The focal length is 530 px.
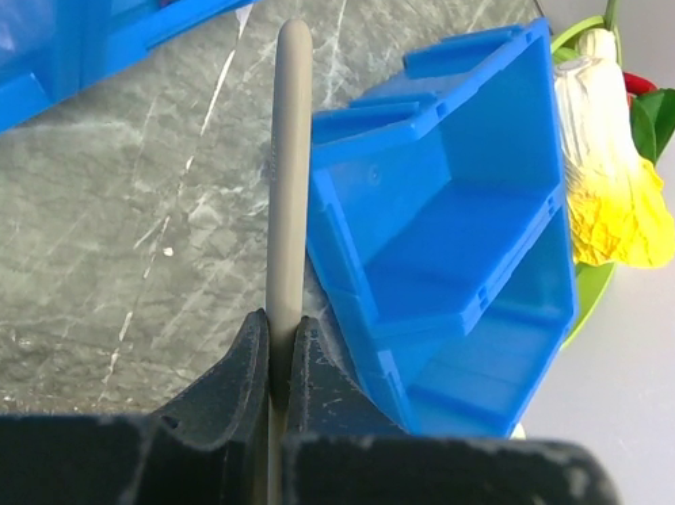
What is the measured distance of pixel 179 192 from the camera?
0.325 metres

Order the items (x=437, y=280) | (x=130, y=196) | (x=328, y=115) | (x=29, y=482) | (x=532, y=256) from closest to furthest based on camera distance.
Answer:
(x=29, y=482)
(x=130, y=196)
(x=328, y=115)
(x=437, y=280)
(x=532, y=256)

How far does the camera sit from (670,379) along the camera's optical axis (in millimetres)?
682

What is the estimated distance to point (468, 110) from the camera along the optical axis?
1.631ft

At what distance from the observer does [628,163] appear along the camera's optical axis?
48.7 centimetres

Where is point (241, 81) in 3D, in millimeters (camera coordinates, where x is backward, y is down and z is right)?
(-350, -113, -63)

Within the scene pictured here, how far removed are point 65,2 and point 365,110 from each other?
8.40 inches

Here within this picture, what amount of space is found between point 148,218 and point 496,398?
35.3 centimetres

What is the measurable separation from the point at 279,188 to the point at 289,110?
0.019 metres

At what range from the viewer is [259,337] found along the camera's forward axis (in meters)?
0.120

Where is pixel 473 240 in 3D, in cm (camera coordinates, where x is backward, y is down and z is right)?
(-44.8, -1.0, 11.3)

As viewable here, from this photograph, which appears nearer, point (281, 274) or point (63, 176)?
point (281, 274)

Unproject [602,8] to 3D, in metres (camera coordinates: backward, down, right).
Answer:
(-0.658, -0.295, 0.320)

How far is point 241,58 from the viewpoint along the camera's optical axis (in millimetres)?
348

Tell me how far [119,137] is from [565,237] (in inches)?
15.92

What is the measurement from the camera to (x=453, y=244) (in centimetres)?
45.1

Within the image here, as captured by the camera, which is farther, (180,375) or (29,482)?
(180,375)

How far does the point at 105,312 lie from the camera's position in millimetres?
296

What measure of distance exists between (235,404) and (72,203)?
9.27 inches

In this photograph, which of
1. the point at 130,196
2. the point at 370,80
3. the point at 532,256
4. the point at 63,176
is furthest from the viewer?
the point at 532,256

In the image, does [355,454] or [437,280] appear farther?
[437,280]

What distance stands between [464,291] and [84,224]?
0.259 metres

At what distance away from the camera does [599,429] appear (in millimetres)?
707
